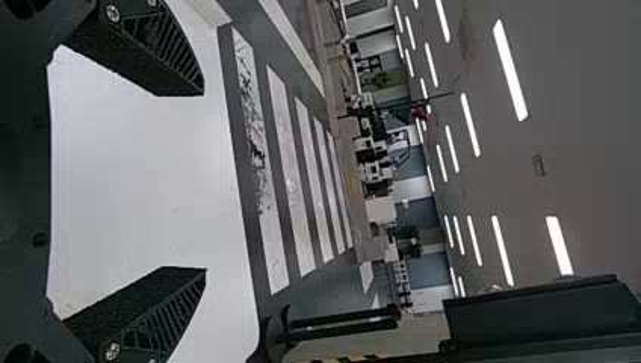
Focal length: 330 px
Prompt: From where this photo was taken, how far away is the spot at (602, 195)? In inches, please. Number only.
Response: 106.9

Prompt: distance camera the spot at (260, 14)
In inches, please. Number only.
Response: 144.3

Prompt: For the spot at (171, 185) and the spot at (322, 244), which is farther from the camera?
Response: spot at (322, 244)

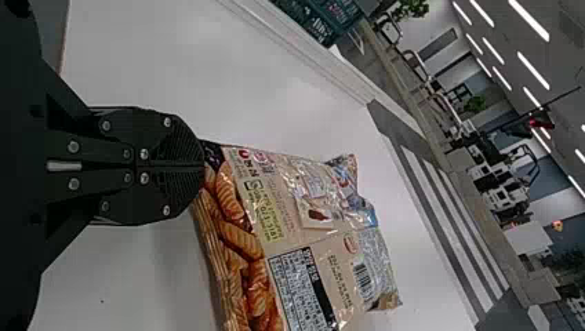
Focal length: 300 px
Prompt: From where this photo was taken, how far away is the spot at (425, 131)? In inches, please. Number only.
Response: 256.8

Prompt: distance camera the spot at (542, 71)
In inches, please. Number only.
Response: 253.9

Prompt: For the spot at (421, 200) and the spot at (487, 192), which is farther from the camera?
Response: spot at (487, 192)

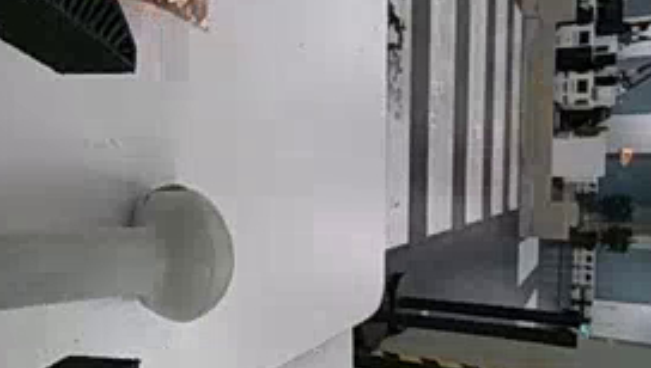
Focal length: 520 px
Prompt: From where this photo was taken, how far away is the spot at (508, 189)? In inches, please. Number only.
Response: 217.9

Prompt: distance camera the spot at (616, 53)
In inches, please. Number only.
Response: 347.1

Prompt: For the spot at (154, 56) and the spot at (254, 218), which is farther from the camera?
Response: spot at (254, 218)

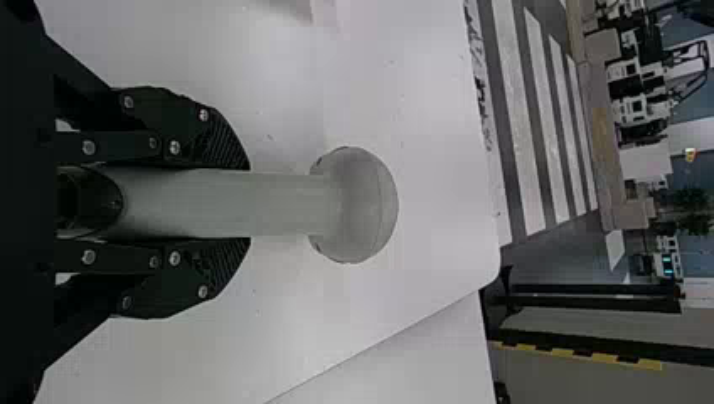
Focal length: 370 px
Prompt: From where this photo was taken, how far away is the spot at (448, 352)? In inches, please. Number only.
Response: 18.6

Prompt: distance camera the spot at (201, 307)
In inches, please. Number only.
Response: 8.3

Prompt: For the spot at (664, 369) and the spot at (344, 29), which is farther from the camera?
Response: spot at (664, 369)

